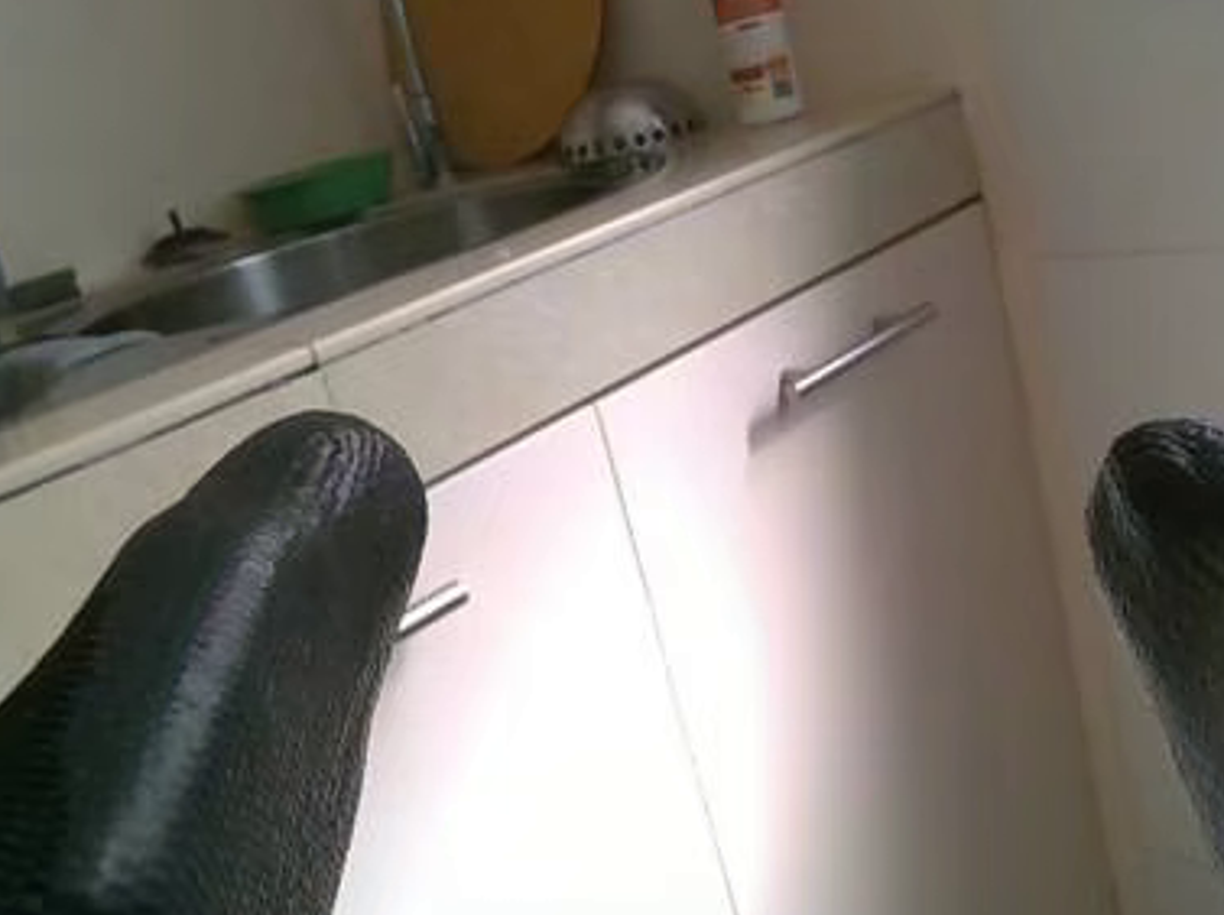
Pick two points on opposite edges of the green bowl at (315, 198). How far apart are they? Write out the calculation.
True span ≈ 13.0 cm
Edges: (244, 222), (391, 173)
Span in the image = √((391 − 244)² + (222 − 173)²) = 155 px
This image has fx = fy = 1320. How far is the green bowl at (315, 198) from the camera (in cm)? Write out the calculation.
Distance from the camera = focal length × true span / span in the image = 1320 × 13.0 / 155 = 110.7 cm
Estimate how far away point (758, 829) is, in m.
0.776
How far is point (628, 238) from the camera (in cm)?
69.4
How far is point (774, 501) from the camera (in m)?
0.781
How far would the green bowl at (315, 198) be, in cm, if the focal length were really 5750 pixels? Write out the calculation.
Distance from the camera = focal length × true span / span in the image = 5750 × 13.0 / 155 = 482.3 cm
